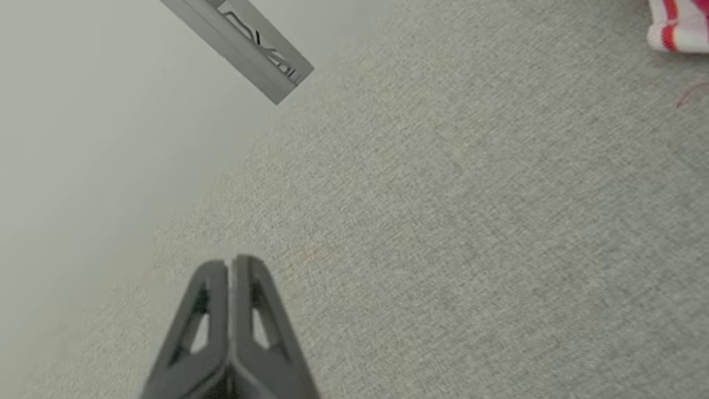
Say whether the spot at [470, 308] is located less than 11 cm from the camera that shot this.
no

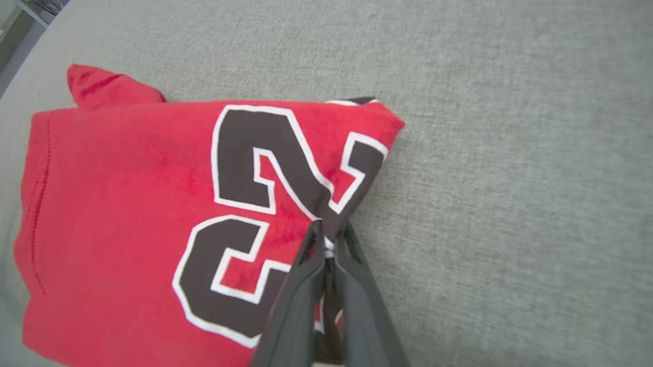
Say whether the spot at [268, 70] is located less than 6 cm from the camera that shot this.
no

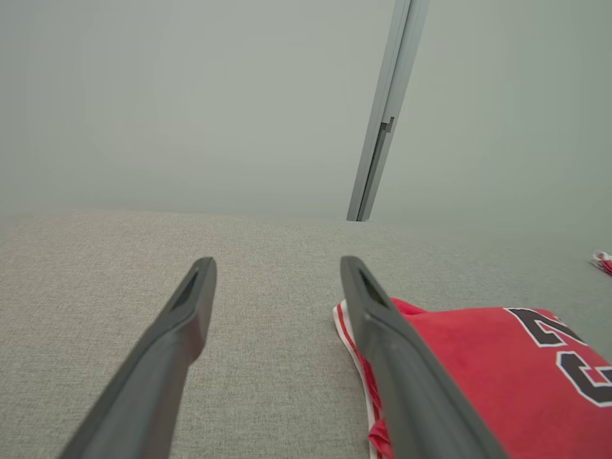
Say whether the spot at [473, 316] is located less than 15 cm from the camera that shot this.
no

